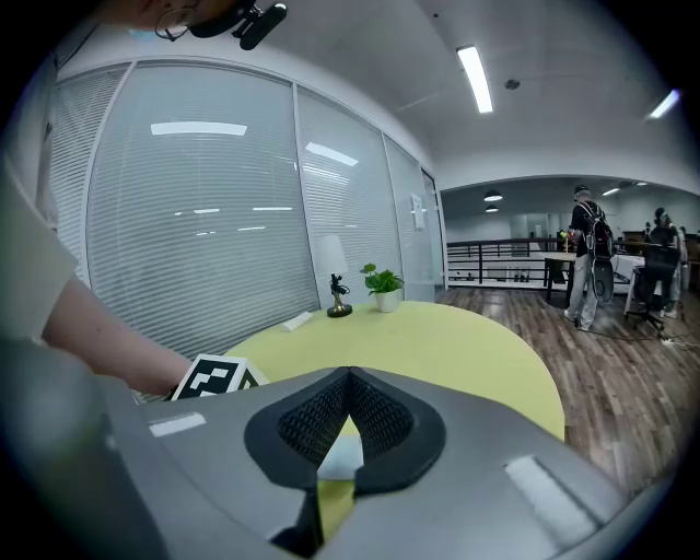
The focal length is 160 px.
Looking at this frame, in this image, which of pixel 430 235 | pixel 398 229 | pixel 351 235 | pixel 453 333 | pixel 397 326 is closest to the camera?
pixel 453 333

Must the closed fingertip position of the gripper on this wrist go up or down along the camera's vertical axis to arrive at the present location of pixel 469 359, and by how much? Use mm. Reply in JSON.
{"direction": "down", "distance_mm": 140}

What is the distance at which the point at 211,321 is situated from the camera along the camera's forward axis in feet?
1.965

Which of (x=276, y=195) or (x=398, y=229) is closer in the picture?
(x=276, y=195)

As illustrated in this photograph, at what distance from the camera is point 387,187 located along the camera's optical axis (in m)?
1.577

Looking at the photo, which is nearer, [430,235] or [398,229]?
[398,229]

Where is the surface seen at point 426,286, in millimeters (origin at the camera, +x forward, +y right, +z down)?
(2377, 1147, 79)

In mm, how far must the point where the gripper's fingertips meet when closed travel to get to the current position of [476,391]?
328

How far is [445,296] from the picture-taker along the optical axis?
291.3cm

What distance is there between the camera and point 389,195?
5.276 feet

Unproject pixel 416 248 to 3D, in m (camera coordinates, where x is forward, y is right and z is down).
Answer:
(2.085, 0.873, -0.424)

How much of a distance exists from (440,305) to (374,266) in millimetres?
354

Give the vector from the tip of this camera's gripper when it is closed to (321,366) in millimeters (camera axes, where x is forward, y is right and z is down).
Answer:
(315, -73, 184)

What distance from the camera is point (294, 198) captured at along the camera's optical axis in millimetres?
871

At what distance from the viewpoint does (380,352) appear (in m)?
0.449

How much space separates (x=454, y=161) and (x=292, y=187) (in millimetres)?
3631

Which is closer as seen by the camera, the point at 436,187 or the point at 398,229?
the point at 398,229

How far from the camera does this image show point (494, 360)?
29.7cm

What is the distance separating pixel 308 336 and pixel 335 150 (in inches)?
50.46

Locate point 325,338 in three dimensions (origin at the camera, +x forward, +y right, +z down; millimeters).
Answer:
(588, -92, 213)

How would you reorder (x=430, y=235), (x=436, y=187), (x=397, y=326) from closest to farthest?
(x=397, y=326), (x=430, y=235), (x=436, y=187)

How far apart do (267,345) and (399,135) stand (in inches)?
112.03

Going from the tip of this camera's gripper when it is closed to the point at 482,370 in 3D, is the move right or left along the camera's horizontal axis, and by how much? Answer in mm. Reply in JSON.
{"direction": "right", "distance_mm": 303}

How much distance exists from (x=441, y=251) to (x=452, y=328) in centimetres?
315.8

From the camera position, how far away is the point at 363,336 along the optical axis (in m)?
0.564

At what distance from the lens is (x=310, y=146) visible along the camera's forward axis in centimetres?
90.4

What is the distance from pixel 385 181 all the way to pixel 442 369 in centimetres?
174.7
